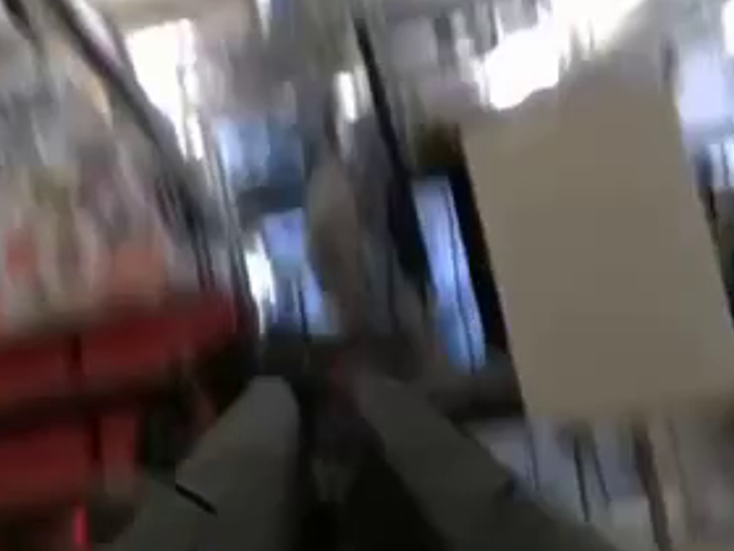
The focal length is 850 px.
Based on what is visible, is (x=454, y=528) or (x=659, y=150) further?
(x=659, y=150)

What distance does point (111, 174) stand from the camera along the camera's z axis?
231.6 centimetres

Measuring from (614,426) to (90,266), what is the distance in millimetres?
1885

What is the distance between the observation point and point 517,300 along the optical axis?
68.6 centimetres

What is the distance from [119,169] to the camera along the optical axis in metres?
2.31

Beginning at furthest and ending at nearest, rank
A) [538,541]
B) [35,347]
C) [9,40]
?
[9,40], [35,347], [538,541]

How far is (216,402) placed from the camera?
0.69 metres

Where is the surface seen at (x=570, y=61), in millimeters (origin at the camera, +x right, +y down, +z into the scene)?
(878, -951, 3982)

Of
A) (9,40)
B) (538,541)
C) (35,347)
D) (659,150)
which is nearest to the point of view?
(538,541)

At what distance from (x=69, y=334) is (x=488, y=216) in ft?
6.10

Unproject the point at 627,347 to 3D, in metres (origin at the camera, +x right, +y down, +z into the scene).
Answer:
(0.178, 0.050, 0.637)

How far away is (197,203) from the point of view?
2.64 m

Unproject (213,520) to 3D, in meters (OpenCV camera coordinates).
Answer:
(-0.012, 0.019, 0.067)

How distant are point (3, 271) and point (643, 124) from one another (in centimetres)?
205.1

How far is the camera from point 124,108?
3.65 meters

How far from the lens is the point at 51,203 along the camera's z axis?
2313 millimetres

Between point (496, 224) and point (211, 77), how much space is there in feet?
11.08

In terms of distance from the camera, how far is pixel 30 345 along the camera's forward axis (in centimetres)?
229.0

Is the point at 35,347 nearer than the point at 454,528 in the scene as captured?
No

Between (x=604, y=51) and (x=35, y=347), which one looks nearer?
(x=35, y=347)

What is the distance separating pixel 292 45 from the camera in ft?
12.85

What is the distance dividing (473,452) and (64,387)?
2.37 metres

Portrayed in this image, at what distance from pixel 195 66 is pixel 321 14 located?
2.058 feet
